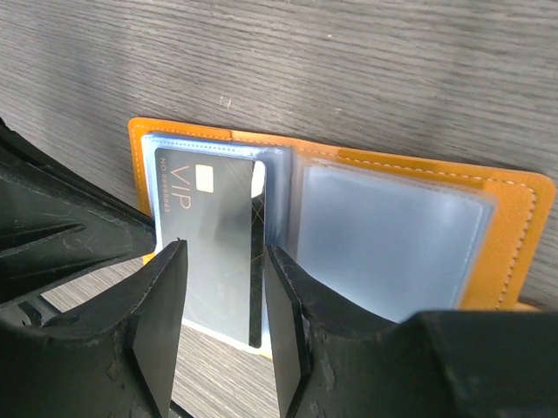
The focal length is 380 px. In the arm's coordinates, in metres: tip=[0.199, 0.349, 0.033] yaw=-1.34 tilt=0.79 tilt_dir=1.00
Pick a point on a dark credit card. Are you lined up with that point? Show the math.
Dark credit card: at (215, 217)
Spot straight below the gripper: (234, 245)
Gap right in the picture ≈ -0.009 m
Gap up in the picture ≈ 0.010 m
Picture right, in the arm's axes = (cos(yaw), sin(yaw)) = (cos(-1.34), sin(-1.34)) = (0.229, -0.973)
Picture up, in the arm's axes = (-sin(yaw), cos(yaw)) = (0.973, 0.229)
Move = gap right × picture right + gap up × picture up = -0.009 × (0.229, -0.973) + 0.010 × (0.973, 0.229) = (0.008, 0.011) m
Target = tip + move = (0.199, 0.349) + (0.008, 0.011) = (0.207, 0.360) m
Length of the move = √(0.008² + 0.011²) = 0.014 m
Lined up (within 0.02 m)? 0.014 < 0.02, so yes
